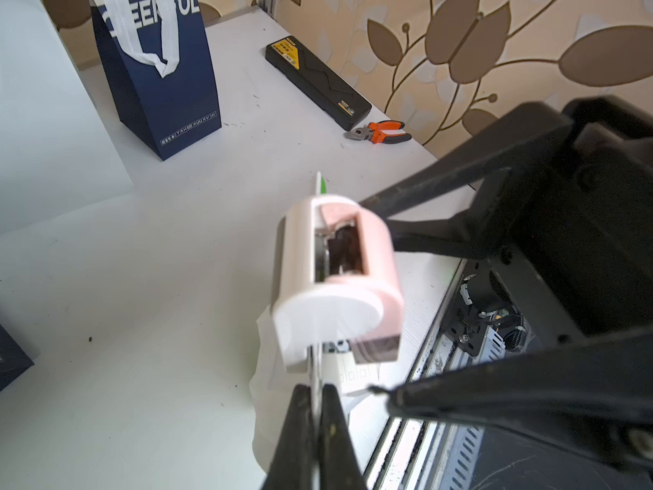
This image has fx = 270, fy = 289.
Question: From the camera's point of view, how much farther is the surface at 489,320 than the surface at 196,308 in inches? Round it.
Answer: 5in

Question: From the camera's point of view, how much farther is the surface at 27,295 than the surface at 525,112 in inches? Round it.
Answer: 7in

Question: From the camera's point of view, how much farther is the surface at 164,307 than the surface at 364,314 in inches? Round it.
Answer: 10in

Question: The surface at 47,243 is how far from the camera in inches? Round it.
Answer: 13in

